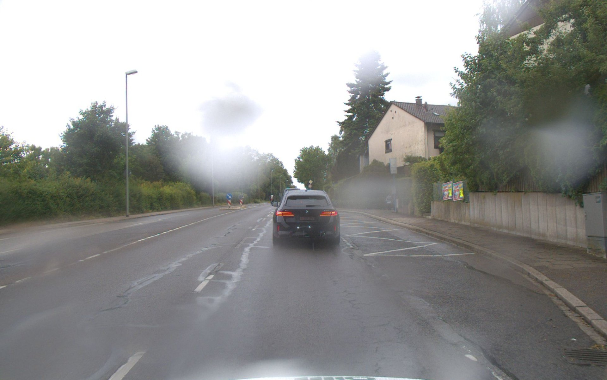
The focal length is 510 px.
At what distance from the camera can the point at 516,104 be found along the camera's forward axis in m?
12.7

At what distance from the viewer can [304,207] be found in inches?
521

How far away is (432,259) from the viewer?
434 inches

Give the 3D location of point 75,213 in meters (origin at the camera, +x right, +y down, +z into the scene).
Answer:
(-14.72, 1.60, 32.27)

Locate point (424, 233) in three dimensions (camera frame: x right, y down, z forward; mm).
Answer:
(4086, 1561, 18037)

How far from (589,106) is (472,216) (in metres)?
9.07

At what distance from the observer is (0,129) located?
2937 cm

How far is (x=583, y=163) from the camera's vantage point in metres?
11.1

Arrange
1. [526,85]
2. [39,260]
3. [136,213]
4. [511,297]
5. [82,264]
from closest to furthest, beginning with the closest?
[511,297]
[82,264]
[39,260]
[526,85]
[136,213]

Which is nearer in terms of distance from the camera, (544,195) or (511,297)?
(511,297)

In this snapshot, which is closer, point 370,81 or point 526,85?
point 526,85

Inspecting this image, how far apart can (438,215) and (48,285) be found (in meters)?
18.6

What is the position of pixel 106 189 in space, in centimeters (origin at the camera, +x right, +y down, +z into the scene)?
(-1466, 17, 3707)

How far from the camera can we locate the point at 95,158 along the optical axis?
36.7 meters

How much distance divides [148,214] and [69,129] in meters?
12.3

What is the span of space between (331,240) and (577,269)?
6.09 m

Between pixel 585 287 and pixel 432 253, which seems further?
pixel 432 253

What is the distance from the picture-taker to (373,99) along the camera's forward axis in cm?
6010

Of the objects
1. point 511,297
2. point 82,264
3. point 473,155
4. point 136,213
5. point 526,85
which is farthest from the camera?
point 136,213

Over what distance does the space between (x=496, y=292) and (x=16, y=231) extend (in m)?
24.5

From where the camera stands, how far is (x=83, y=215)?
109 ft

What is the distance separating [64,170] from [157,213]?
13.3 metres

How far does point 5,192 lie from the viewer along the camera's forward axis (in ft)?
85.8
